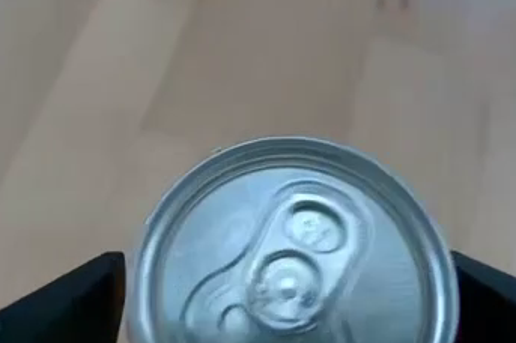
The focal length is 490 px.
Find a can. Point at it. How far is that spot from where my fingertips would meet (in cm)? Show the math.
Where the fingertips would meet: at (270, 272), depth: about 11.0 cm
Can: at (292, 288), depth: about 8.7 cm
Ahead = object depth - fingertip depth = 8.7 - 11.0 = -2.3 cm
Right of the fingertips: about 0.2 cm
Down from the fingertips: about -0.1 cm
Distance = sqrt(ahead^2 + right^2 + down^2) = sqrt((-2.3)^2 + 0.2^2 + (-0.1)^2) = 2.3 cm
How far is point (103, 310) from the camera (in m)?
0.092
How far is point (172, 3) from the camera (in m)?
0.248
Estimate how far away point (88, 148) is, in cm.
21.4
